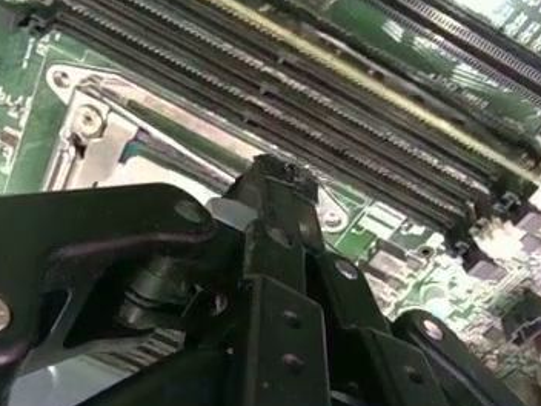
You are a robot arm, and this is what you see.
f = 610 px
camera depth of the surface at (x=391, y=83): 0.169 metres
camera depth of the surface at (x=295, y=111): 0.174 metres
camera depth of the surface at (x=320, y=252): 0.128 metres
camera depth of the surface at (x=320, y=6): 0.161 metres
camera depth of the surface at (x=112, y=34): 0.169 metres
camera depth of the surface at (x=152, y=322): 0.105 metres
